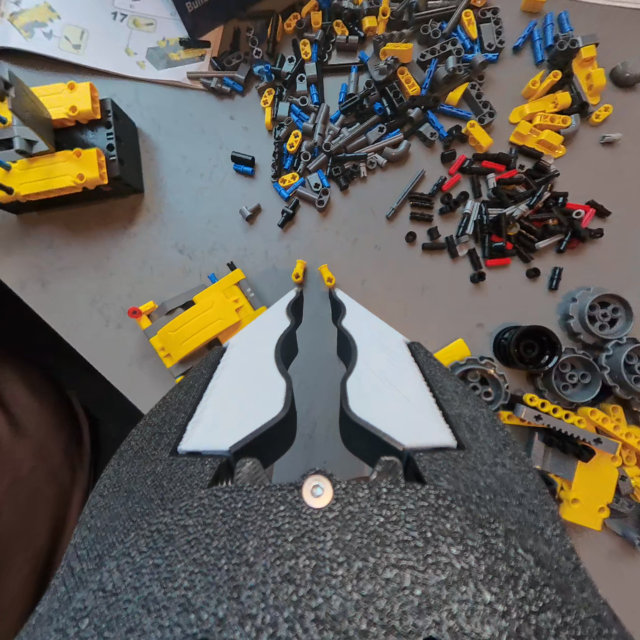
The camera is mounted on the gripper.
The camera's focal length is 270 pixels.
line length the spot at (617, 226) to the spot at (20, 420) (cm): 50
line length the spot at (190, 204) to the spot at (324, 464) (cm): 22
estimated depth of the spot at (617, 226) (cm): 19
